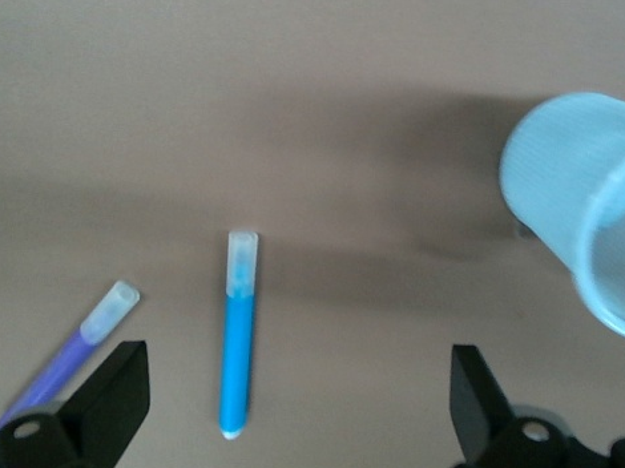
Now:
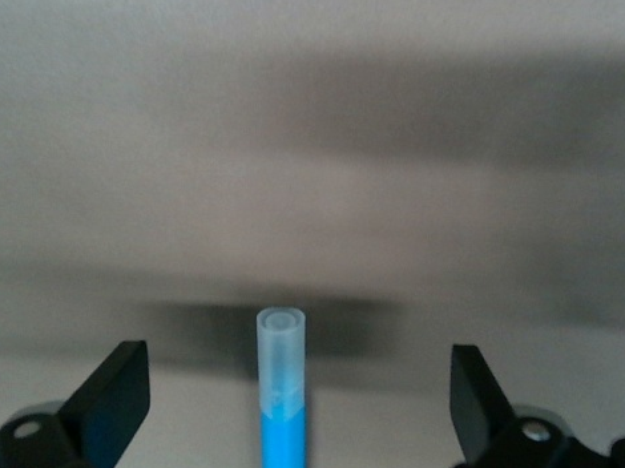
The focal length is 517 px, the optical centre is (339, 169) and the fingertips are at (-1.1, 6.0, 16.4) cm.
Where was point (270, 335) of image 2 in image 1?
[236, 244]
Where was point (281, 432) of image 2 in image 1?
[238, 308]
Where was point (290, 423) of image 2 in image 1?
[244, 302]
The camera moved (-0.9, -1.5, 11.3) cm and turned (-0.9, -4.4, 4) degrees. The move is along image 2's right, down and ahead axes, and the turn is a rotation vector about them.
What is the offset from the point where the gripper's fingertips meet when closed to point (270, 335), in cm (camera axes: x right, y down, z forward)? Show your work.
In image 1: (236, 244)
Lens distortion: small
Corrected for the turn = (236, 244) rotated by (0.9, 4.4, -4) degrees = (282, 240)
Shift in y = 240 - 335 = -95 px
Pixels from centre = 240 - 169 = 71 px
Depth = (focal length * move down - pixels from centre * move ahead) / shift = (517 * (-1.5) - 71 * 11.3) / (-95) = (-775.5 - 802.3) / (-95) = -1577.8 / (-95) = 16.6 cm
Right of the camera = (x - centre x) * depth / focal length = (270 - 339) * 16.6 / 517 = -2.2 cm
Down from the camera = (y - centre y) * depth / focal length = (335 - 169) * 16.6 / 517 = 5.3 cm
Offset = (right, down, depth) - fingertips = (-2.2, 5.3, 16.6) - (-1.1, 6.0, 16.4) = (-1.1, -0.7, 0.2) cm
Would closing now pinch that exact spot? yes
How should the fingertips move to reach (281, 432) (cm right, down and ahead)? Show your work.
In image 1: (238, 308)
Lens distortion: small
Corrected for the turn = (238, 308) rotated by (0.9, 4.4, -4) degrees = (288, 303)
Shift in y = 303 - 432 = -129 px
Pixels from centre = 303 - 169 = 134 px
Depth = (focal length * move down - pixels from centre * move ahead) / shift = (517 * (-1.5) - 134 * 11.3) / (-129) = (-775.5 - 1514.2) / (-129) = -2289.7 / (-129) = 17.7 cm
Right of the camera = (x - centre x) * depth / focal length = (281 - 339) * 17.7 / 517 = -2.0 cm
Down from the camera = (y - centre y) * depth / focal length = (432 - 169) * 17.7 / 517 = 9.0 cm
Offset = (right, down, depth) - fingertips = (-2.0, 9.0, 17.7) - (-1.1, 6.0, 16.4) = (-0.9, 3.0, 1.3) cm
Would closing now pinch that exact spot? no
